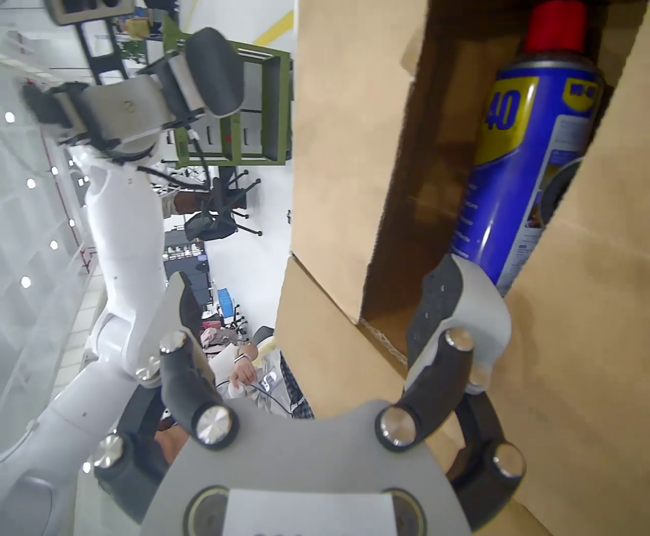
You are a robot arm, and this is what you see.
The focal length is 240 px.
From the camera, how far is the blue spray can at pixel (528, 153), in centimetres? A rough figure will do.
13 centimetres
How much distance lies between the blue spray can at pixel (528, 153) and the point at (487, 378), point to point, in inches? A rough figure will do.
5 inches
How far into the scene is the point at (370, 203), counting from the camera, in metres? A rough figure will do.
0.14 metres
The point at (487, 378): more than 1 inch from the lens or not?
Yes
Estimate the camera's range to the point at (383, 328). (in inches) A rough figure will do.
7 inches
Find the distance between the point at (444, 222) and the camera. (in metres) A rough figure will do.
0.25 metres
